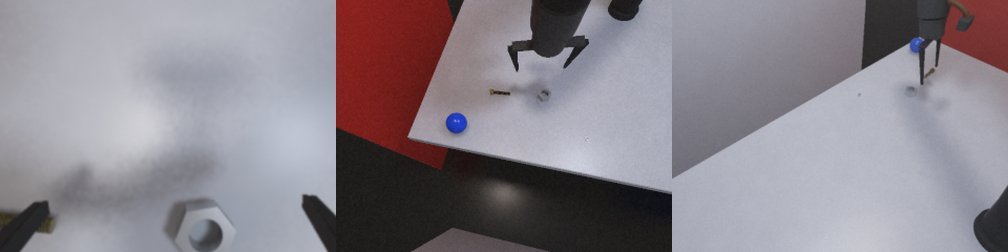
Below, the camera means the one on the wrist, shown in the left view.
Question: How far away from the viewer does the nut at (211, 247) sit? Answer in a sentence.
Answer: The camera is separated from the nut at (211, 247) by 21.6 cm.

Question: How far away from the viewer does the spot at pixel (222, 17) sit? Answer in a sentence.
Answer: The camera is separated from the spot at pixel (222, 17) by 21.8 cm.

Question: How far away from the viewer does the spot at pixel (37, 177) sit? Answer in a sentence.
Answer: The camera is separated from the spot at pixel (37, 177) by 22.5 cm.

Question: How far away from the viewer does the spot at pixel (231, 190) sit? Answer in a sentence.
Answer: The camera is separated from the spot at pixel (231, 190) by 22.4 cm.

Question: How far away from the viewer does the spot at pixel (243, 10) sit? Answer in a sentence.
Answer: The camera is separated from the spot at pixel (243, 10) by 21.7 cm.

